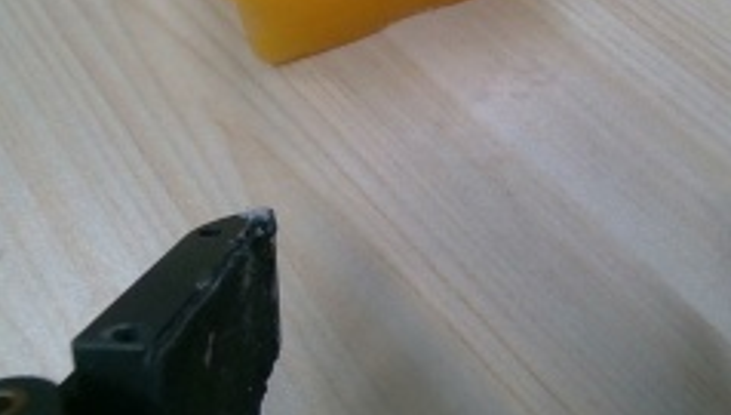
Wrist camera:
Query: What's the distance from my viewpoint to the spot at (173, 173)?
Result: about 0.147 meters
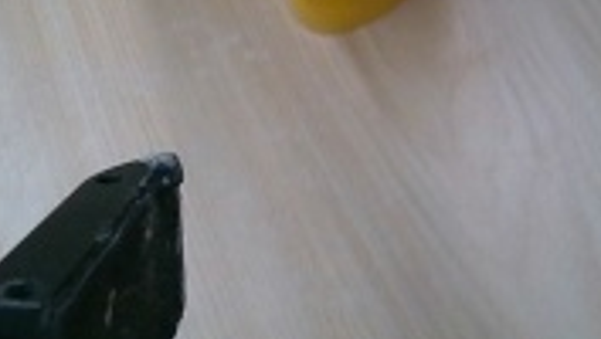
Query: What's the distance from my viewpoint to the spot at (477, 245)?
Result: about 0.202 meters
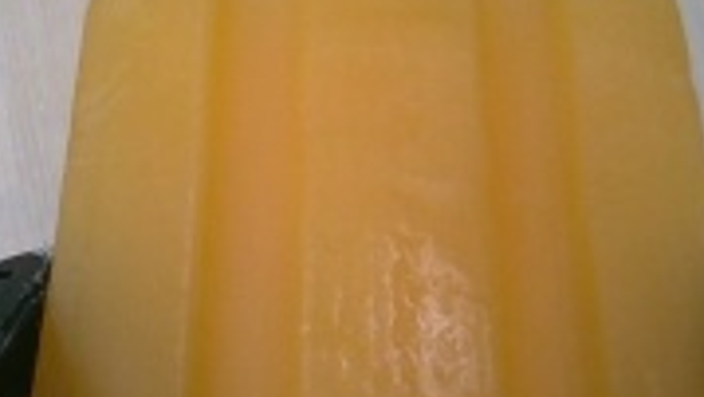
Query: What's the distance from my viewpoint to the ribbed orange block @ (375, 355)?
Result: about 0.076 meters
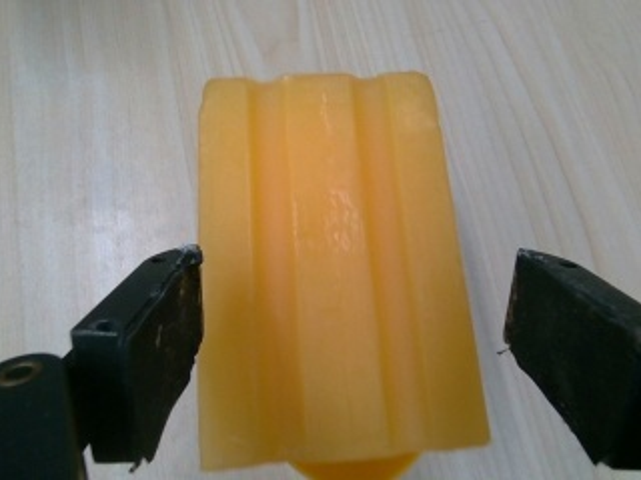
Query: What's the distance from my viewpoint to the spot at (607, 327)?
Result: about 0.069 meters
